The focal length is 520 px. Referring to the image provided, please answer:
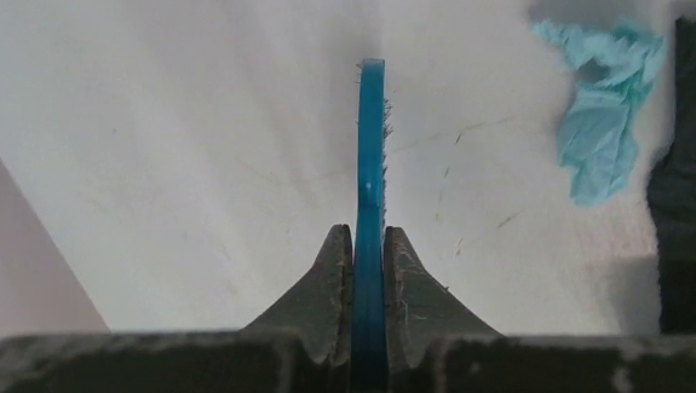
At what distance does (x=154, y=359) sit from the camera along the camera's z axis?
0.116 ft

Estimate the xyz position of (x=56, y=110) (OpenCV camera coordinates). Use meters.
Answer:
(-0.200, -0.060, 0.367)

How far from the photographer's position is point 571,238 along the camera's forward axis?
240mm

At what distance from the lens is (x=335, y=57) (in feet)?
0.822

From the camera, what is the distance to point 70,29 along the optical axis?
1.060 ft

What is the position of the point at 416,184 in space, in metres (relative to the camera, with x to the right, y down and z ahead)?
(0.036, -0.006, 0.264)

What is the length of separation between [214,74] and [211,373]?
0.274 m

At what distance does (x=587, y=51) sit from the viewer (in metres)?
0.192

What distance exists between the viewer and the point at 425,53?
229mm

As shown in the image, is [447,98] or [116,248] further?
[116,248]

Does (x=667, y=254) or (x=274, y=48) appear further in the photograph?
(x=274, y=48)

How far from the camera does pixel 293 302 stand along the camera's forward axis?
90 mm

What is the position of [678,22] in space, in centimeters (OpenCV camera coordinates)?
(12.1, -6.4, 17.8)

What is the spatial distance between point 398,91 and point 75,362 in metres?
0.221

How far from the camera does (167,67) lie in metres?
0.302

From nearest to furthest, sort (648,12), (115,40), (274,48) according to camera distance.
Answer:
(648,12), (274,48), (115,40)

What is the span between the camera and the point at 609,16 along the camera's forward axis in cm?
18.9

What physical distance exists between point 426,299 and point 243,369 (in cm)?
5.9

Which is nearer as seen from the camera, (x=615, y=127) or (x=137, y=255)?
(x=615, y=127)

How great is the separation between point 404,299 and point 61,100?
1.144ft

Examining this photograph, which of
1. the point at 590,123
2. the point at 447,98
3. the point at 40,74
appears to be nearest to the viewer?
the point at 590,123

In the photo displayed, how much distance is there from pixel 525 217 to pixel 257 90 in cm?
15.4

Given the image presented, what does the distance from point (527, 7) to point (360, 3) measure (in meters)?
0.074
